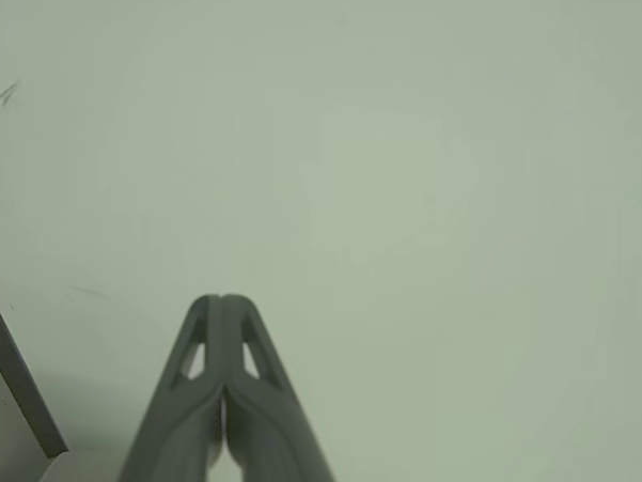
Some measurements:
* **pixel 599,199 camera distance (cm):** 57.2
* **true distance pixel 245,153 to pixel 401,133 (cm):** 15.6
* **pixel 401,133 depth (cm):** 53.1
